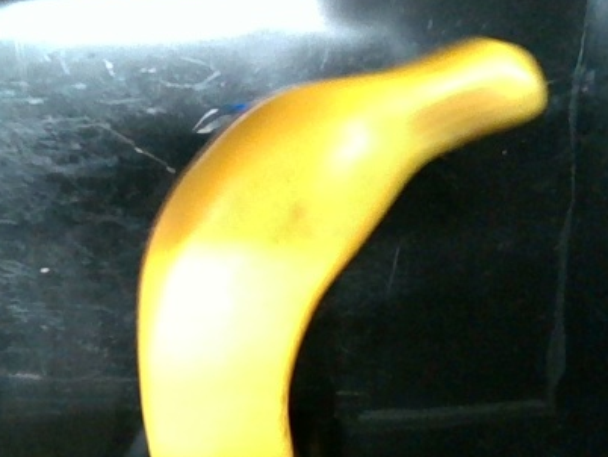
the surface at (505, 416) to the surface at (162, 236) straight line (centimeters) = 11.1
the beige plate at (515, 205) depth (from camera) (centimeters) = beige plate not visible
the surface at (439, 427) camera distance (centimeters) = 16.7
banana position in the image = (245, 317)
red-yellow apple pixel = can't see any red-yellow apple
